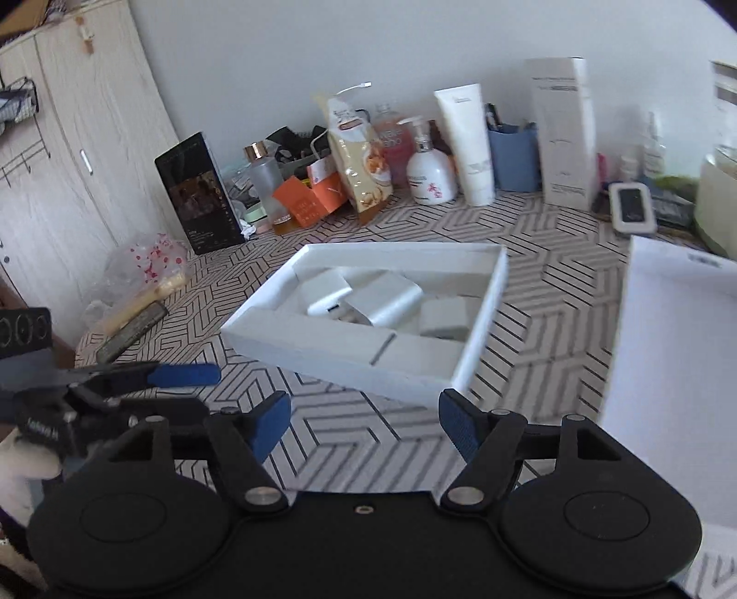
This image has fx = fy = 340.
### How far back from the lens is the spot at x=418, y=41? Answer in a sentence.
Measured from the camera, the spot at x=418, y=41 is 435 mm away.

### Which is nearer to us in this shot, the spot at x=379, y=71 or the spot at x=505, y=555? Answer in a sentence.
In the comparison between the spot at x=379, y=71 and the spot at x=505, y=555, the closer to the camera is the spot at x=505, y=555.

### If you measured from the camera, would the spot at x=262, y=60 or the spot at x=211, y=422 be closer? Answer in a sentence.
Comparing how far the spot at x=262, y=60 and the spot at x=211, y=422 are from the camera, the nearer is the spot at x=211, y=422.

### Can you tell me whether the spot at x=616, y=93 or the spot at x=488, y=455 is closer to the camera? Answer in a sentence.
Out of the spot at x=616, y=93 and the spot at x=488, y=455, closest to the camera is the spot at x=488, y=455.

